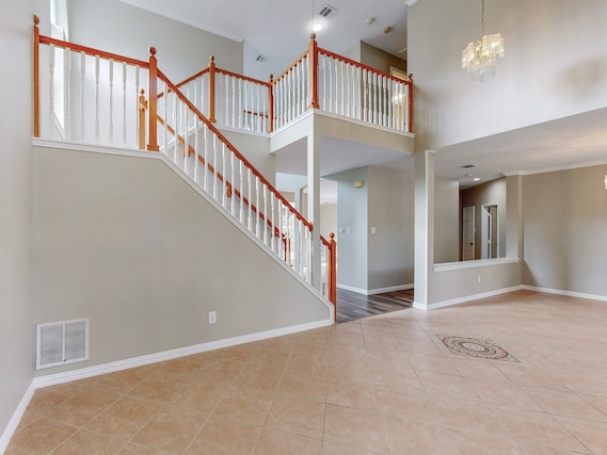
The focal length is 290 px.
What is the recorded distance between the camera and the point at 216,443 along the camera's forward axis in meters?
1.76

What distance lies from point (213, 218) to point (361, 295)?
3682mm

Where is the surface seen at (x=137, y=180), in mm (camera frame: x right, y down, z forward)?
(-1588, -446, 2753)

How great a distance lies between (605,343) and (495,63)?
3492 mm

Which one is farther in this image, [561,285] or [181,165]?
[561,285]

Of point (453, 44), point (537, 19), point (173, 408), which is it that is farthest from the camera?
point (453, 44)

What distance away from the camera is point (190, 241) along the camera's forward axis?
3.00 meters

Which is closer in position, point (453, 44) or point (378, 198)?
point (453, 44)

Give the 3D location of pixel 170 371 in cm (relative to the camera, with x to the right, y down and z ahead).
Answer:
(-122, 132, 265)

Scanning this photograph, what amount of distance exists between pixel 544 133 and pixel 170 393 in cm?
510

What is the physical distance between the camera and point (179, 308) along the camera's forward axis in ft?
9.64

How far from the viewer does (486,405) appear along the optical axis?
2167mm

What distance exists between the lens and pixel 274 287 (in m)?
3.52

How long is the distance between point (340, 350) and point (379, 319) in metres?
1.30

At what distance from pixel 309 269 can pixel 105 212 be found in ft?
7.67

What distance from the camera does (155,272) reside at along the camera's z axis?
2.82 metres

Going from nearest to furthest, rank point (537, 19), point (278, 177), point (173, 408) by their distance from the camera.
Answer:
point (173, 408), point (537, 19), point (278, 177)

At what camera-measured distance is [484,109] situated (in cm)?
394

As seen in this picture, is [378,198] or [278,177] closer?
[378,198]

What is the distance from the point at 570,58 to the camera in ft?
10.5

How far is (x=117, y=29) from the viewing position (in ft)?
16.1

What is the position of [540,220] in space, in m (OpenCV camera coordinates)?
(5.00, -0.16, 6.23)

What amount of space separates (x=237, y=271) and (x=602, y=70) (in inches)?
169
